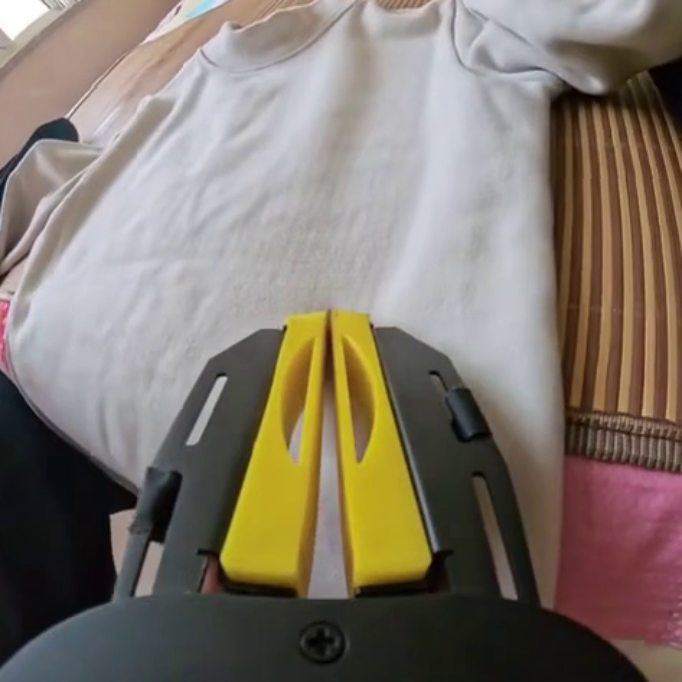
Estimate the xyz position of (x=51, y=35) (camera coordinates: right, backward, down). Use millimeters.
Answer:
(-1411, -1306, -1502)

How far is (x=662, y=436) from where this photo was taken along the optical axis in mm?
132

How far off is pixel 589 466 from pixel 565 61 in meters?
0.24

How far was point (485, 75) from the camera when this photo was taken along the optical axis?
24.6 cm

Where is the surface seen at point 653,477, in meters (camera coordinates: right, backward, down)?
(0.125, -0.128, 0.055)

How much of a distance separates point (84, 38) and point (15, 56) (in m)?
0.38

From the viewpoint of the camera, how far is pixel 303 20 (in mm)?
404

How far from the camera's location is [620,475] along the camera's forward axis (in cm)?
13.5

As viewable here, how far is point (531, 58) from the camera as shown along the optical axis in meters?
0.22

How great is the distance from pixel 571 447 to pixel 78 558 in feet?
1.65

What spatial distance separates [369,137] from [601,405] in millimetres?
235

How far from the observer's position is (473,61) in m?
0.25

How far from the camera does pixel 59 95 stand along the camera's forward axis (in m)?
1.44

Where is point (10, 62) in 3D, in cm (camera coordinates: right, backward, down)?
(-153.3, -120.5, -130.0)

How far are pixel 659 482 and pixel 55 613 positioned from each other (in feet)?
1.68

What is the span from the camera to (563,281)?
0.18 metres

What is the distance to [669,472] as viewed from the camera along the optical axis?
12.5cm

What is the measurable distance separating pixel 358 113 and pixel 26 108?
2.02 metres
